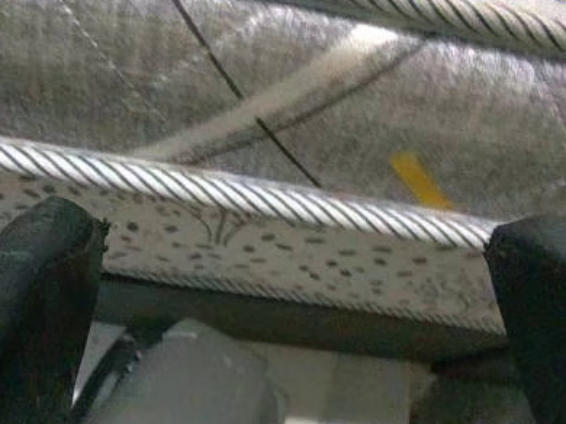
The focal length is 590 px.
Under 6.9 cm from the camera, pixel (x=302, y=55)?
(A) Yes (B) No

B

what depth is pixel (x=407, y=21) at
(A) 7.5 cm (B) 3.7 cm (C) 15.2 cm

C

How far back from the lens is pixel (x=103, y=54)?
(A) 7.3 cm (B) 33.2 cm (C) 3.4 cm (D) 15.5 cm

D

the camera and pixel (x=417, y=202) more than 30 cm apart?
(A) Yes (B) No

B

